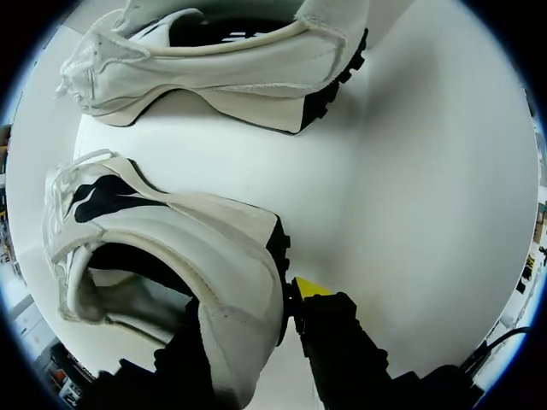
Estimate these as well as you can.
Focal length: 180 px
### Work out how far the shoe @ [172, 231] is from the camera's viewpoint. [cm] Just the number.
7.2

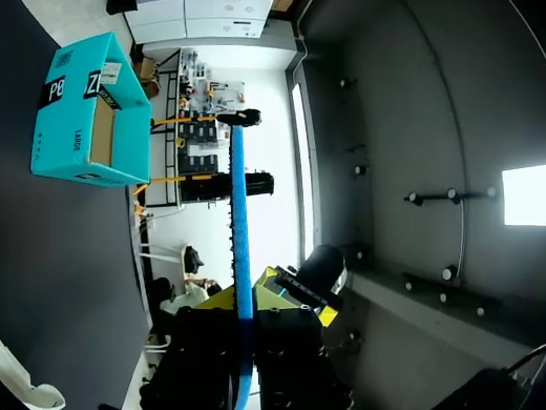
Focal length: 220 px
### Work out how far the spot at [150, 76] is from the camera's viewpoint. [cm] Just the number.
241.1

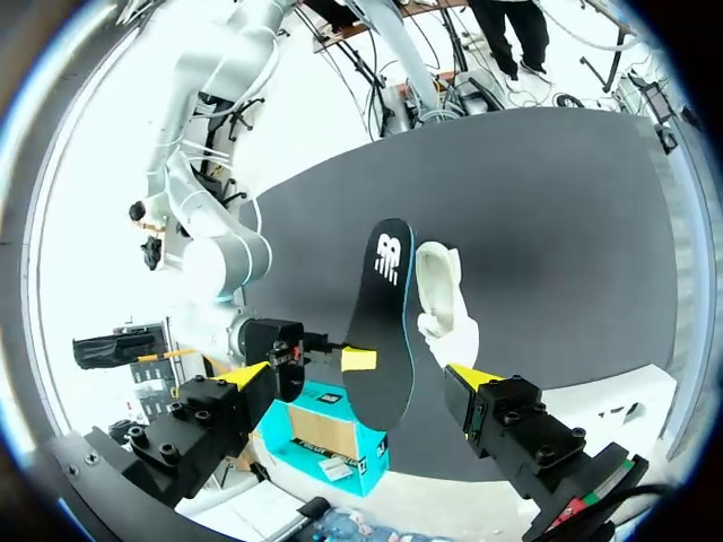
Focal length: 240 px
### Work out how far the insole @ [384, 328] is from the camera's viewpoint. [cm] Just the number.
26.4

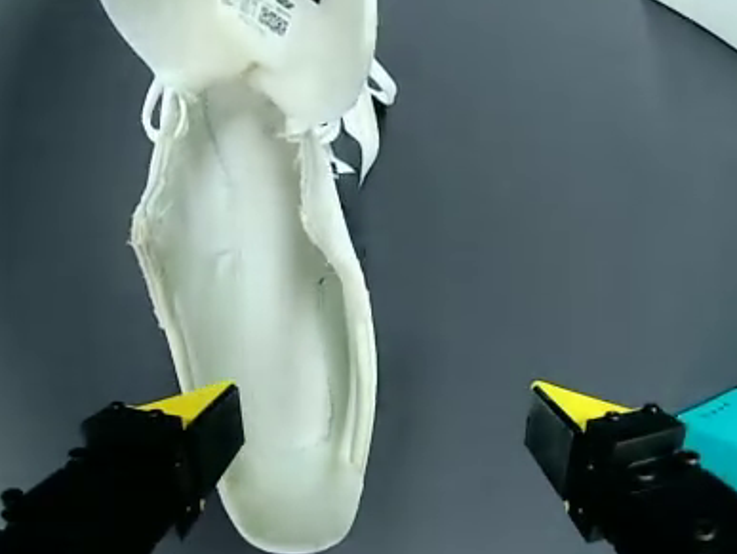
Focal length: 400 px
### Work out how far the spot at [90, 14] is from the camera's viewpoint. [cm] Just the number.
18.8

